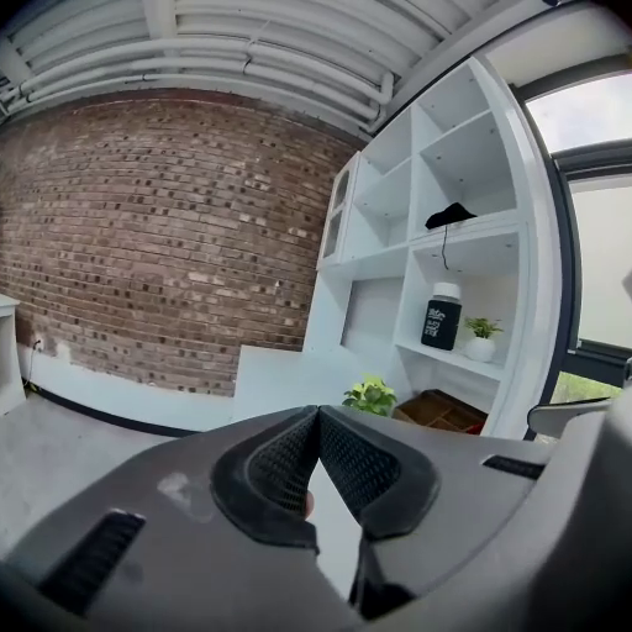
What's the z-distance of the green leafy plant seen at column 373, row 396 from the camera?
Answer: The depth at the green leafy plant seen at column 373, row 396 is 0.384 m.
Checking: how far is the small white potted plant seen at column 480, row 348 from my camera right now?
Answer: The small white potted plant seen at column 480, row 348 sits 0.264 m from the camera.
